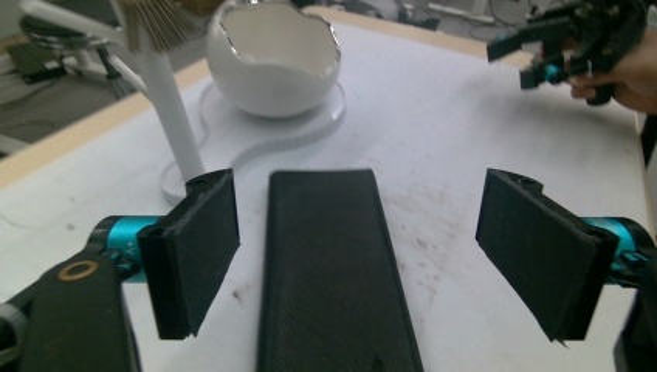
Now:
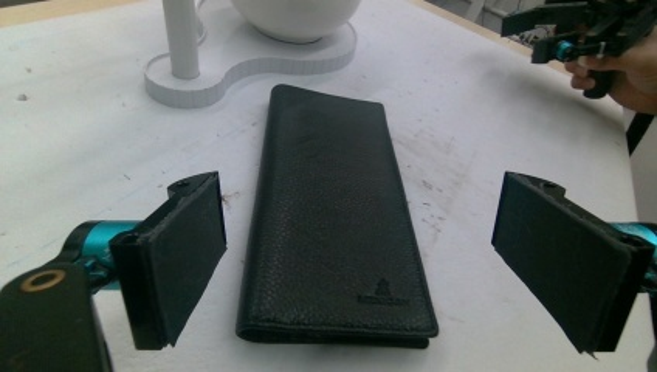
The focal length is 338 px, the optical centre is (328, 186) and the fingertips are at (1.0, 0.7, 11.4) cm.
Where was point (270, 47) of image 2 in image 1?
[264, 129]
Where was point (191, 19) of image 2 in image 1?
[184, 122]
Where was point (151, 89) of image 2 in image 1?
[168, 198]
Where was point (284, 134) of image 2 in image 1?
[282, 221]
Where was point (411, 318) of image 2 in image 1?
out of view
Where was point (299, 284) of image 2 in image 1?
out of view
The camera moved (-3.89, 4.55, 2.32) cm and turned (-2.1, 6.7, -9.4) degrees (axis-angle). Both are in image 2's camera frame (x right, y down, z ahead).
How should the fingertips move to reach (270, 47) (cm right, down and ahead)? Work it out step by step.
Same point in image 1: (264, 129)
Lens distortion: small
With the camera's turn undone = (264, 129) rotated by (2.1, -6.7, 9.4) degrees = (233, 101)
Shift in y = 101 − 47 = 54 px
Pixels from centre = 101 − 186 = -85 px
Depth = (focal length × move down − pixels from centre × move ahead) / shift = (338 × 4.55 − (-85) × 2.32) / 54 = (1537.9 − (-197.2)) / 54 = 1735.1 / 54 = 32.1 cm
Right of the camera = (x − centre x) × depth / focal length = (270 − 328) × 32.1 / 338 = -5.5 cm
Down from the camera = (y − centre y) × depth / focal length = (47 − 186) × 32.1 / 338 = -13.2 cm
Offset = (right, down, depth) − fingertips = (-5.5, -13.2, 32.1) − (1.0, 0.7, 11.4) = (-6.5, -13.9, 20.7) cm
Is that point where the fingertips would close? no
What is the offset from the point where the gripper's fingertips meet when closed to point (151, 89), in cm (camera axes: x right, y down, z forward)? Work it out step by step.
Same point in image 1: (168, 198)
Lens distortion: small
With the camera's turn undone = (168, 198) rotated by (2.1, -6.7, 9.4) degrees = (118, 155)
Shift in y = 155 − 89 = 66 px
Pixels from centre = 155 − 186 = -31 px
Depth = (focal length × move down − pixels from centre × move ahead) / shift = (338 × 4.55 − (-31) × 2.32) / 66 = (1537.9 − (-71.92)) / 66 = 1609.82 / 66 = 24.4 cm
Right of the camera ≈ -13.0 cm
Down from the camera ≈ -7.1 cm
Offset = (right, down, depth) − fingertips = (-13.0, -7.1, 24.4) − (1.0, 0.7, 11.4) = (-14.0, -7.8, 13.0) cm
Is that point where the fingertips would close? no
